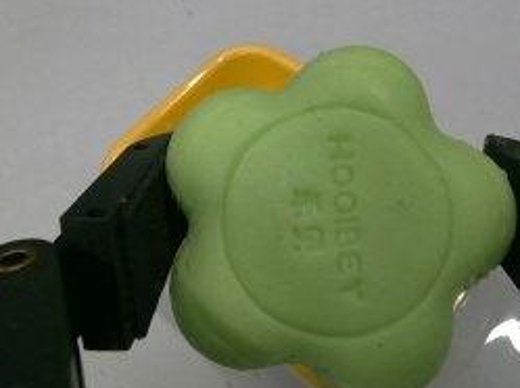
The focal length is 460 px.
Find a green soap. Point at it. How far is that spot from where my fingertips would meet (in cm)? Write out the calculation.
Where the fingertips would meet: pixel (327, 174), depth ≈ 11.2 cm
Green soap: pixel (349, 209), depth ≈ 6.8 cm
Ahead = object depth − fingertip depth = 6.8 − 11.2 = -4.4 cm
Right of the fingertips ≈ 0.0 cm
Down from the fingertips ≈ 0.3 cm
Straight-line distance = √(ahead² + right² + down²) = √((-4.4)² + 0.0² + 0.3²) = 4.4 cm
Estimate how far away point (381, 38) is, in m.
0.243
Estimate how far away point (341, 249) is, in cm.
6.7
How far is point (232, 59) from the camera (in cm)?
19.4
